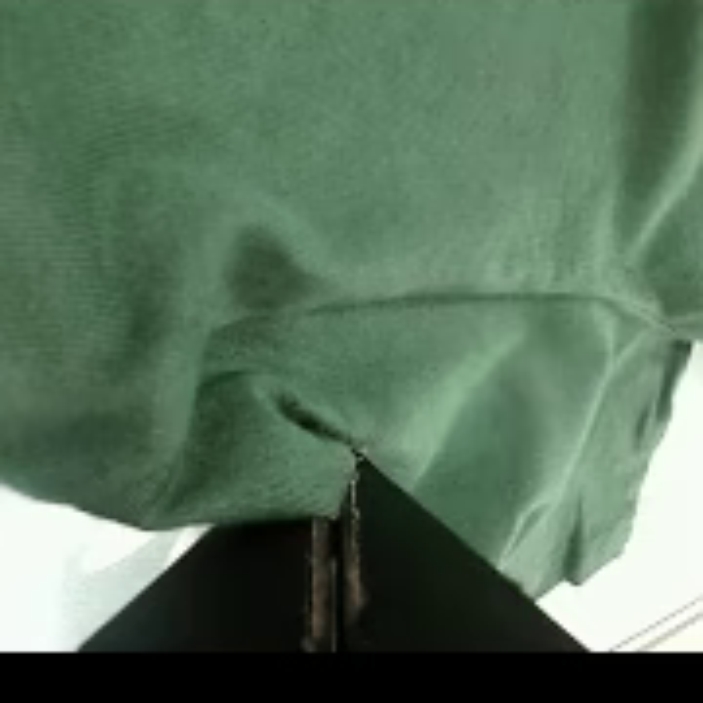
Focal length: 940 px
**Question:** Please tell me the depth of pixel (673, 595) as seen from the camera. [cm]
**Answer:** 43.5

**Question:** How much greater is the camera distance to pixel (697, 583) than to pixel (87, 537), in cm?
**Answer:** 28.4

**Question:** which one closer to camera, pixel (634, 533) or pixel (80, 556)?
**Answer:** pixel (80, 556)

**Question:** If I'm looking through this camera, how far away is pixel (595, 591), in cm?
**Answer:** 36.3

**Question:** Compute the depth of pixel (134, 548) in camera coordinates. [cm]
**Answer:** 17.6

